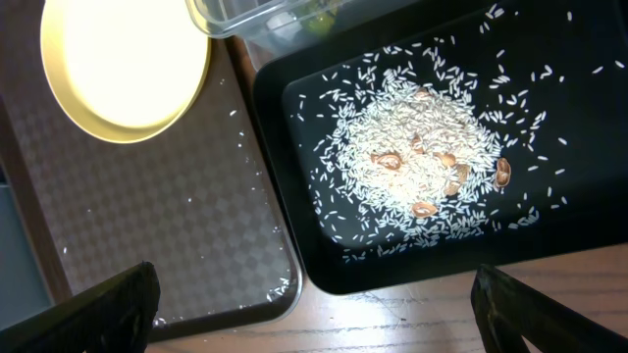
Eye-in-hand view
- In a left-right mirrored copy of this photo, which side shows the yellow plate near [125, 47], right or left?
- Right.
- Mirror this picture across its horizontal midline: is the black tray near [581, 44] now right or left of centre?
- Right.
